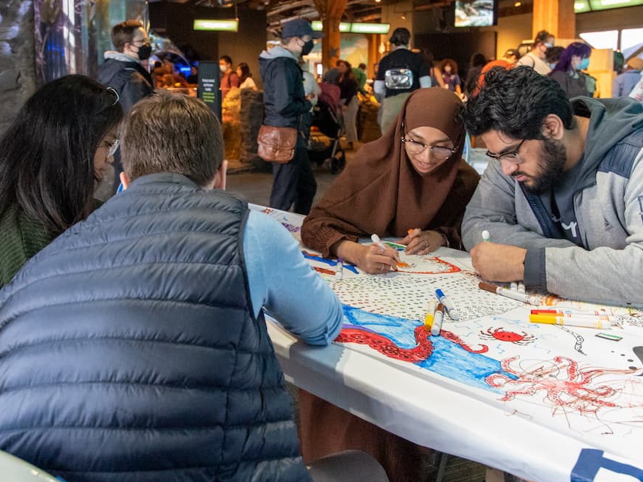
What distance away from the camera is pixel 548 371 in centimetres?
138

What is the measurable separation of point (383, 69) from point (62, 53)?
3115mm

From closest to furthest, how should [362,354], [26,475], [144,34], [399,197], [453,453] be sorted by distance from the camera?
[26,475] → [453,453] → [362,354] → [399,197] → [144,34]

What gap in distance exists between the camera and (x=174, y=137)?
51.0 inches

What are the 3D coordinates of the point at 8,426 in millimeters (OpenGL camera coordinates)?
(-449, -267, -1018)

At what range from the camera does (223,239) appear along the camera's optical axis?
109 centimetres

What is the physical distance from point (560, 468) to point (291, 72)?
15.8 ft

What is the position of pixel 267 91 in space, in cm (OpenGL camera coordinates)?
(-42, 118, -557)

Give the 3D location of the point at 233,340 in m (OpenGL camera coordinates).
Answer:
(-0.13, -0.15, -1.06)

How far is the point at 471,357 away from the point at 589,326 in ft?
1.13

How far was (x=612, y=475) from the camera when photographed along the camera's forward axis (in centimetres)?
103

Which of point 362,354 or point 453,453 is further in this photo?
point 362,354

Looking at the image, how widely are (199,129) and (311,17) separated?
26.0m

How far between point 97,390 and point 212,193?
1.19ft

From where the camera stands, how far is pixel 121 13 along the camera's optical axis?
6600 mm

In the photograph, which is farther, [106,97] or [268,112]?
[268,112]

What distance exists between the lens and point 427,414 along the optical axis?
4.07 ft

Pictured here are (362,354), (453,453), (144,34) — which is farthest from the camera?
(144,34)

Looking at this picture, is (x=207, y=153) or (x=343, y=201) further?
(x=343, y=201)

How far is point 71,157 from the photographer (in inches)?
70.1

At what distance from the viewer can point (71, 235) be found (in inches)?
45.3

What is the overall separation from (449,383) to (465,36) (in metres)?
20.3

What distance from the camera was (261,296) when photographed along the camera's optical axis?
3.86ft
